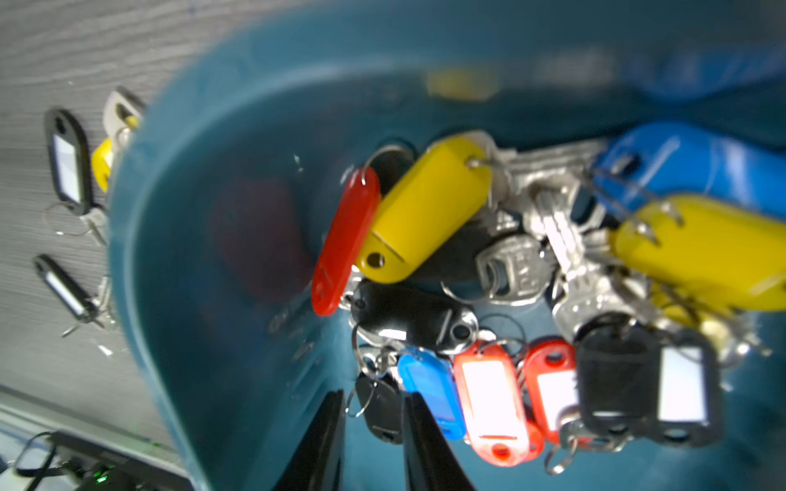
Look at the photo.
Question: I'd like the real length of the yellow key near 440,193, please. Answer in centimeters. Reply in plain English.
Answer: 4.6cm end to end.

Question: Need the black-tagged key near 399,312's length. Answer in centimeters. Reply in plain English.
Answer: close to 4.8cm

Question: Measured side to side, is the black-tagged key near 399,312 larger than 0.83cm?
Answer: Yes

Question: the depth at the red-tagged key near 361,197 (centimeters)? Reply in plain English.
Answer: About 7.6cm.

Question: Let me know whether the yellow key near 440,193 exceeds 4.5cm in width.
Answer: No

